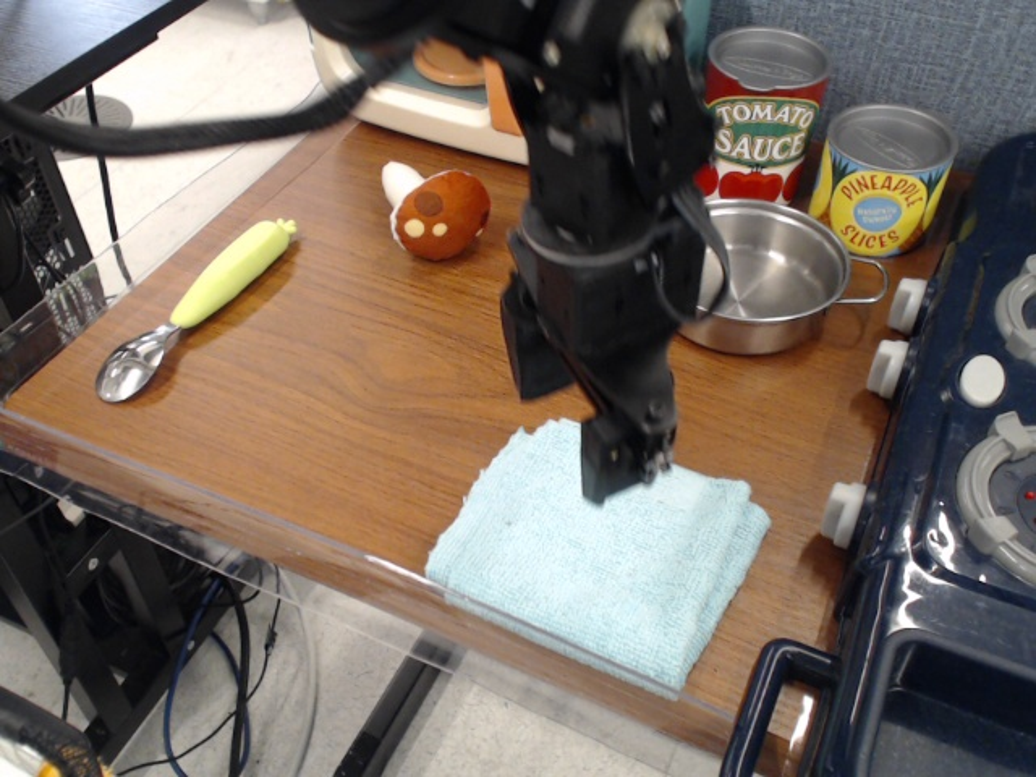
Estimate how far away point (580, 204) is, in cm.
27.2
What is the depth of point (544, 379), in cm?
38.3
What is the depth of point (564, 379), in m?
0.389
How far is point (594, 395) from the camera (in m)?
0.330
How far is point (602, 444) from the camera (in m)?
0.312
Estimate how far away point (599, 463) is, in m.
0.320
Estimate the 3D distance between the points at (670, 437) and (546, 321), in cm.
5.6
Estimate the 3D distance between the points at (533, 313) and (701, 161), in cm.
9.4
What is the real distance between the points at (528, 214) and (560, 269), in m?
0.019
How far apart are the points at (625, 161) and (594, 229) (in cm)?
2.1
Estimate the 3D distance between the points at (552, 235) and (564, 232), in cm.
0.3
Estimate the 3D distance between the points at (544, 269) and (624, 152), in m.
0.059
